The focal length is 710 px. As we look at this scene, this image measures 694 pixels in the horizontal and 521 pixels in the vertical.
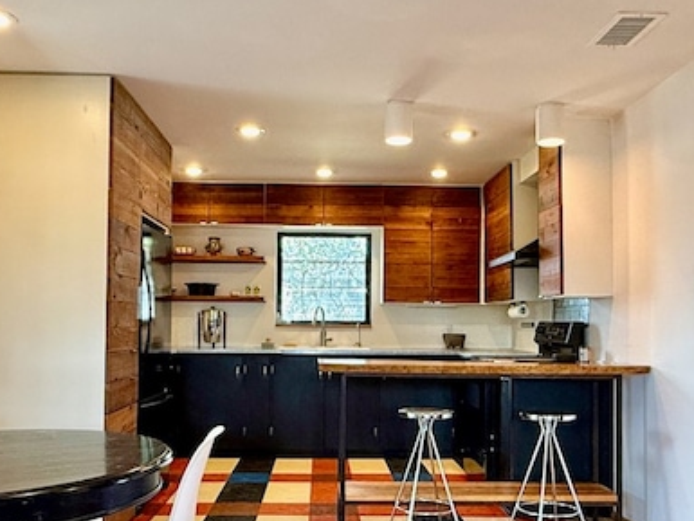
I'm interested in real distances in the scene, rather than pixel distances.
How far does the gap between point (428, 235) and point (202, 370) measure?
7.50 feet

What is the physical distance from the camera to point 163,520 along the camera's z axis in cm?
395

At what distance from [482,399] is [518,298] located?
83 centimetres

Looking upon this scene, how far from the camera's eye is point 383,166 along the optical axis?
227 inches

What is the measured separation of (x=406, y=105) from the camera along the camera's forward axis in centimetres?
401

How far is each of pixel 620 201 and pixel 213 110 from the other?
244cm

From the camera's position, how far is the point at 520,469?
406cm

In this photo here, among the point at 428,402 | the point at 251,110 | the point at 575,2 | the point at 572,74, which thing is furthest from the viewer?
the point at 428,402

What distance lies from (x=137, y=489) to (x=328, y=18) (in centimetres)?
203

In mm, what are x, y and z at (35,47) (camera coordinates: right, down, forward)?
(-1426, -967, 3338)

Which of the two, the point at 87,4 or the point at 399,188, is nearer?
the point at 87,4

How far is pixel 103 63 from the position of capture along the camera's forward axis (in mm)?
3546

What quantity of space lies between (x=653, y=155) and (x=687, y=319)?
92cm

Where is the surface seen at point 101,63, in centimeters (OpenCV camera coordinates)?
(-119, -95, 355)

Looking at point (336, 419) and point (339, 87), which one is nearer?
point (339, 87)

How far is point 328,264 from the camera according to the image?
6.65 metres

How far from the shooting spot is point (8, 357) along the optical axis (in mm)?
3545

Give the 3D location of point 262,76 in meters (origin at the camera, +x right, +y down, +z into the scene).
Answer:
(-0.43, -0.93, 3.69)

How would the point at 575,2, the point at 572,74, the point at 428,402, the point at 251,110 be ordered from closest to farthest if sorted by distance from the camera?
the point at 575,2 → the point at 572,74 → the point at 251,110 → the point at 428,402

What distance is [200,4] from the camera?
2871 millimetres

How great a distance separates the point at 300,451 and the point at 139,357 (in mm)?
2048

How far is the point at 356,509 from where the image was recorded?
4240 millimetres

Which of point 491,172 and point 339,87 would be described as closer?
point 339,87
